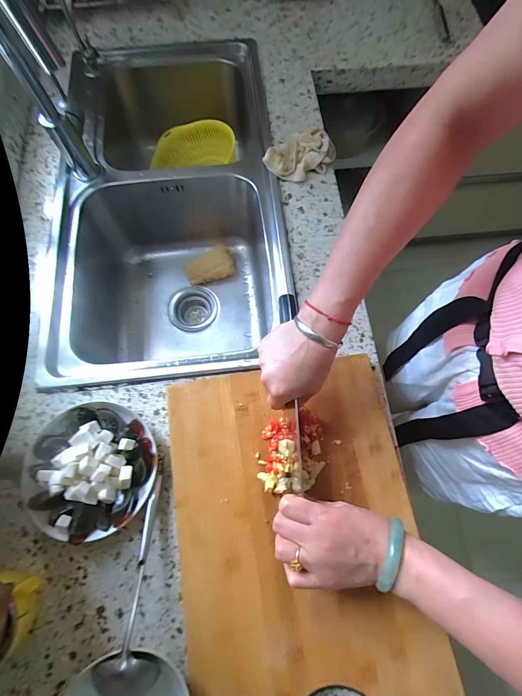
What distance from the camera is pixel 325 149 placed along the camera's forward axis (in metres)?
0.585

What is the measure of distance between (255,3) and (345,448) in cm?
99.0

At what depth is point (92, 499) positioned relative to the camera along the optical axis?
39.8 centimetres

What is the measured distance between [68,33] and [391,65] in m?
0.704

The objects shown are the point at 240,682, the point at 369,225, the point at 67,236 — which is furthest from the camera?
the point at 67,236

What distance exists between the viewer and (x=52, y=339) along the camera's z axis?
50.5 centimetres

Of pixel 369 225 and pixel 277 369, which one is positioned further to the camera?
pixel 277 369

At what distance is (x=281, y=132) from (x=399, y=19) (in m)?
0.454

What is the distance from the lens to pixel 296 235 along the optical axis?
56.5cm

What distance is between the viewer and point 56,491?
400mm

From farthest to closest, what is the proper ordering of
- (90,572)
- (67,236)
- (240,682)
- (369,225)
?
(67,236) → (90,572) → (240,682) → (369,225)

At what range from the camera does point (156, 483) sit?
42.4 centimetres

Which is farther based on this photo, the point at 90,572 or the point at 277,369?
the point at 90,572

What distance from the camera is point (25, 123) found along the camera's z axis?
0.620 metres

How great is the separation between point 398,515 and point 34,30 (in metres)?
0.653

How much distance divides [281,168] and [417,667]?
28.84 inches

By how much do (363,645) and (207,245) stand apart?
0.748 meters

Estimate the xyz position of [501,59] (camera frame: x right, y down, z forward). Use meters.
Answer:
(0.161, -0.194, 0.219)

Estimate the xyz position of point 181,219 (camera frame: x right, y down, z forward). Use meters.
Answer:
(-0.173, -0.282, 0.713)

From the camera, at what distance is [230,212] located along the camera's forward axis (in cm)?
71.7

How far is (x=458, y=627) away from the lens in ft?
0.871

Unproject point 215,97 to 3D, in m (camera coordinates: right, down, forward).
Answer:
(-0.105, -0.579, 0.752)

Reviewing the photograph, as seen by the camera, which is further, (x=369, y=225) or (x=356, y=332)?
(x=356, y=332)
